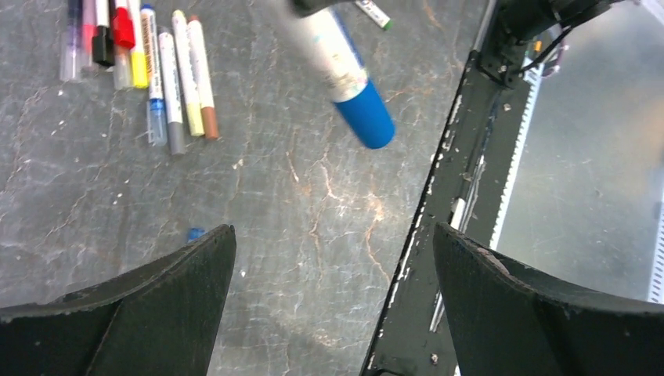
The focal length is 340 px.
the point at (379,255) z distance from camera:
389 millimetres
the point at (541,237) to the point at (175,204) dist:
479 millimetres
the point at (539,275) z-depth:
90 millimetres
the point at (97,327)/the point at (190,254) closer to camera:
the point at (97,327)
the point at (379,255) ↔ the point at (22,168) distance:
341 millimetres
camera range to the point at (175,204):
316 millimetres
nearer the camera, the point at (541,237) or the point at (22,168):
the point at (22,168)
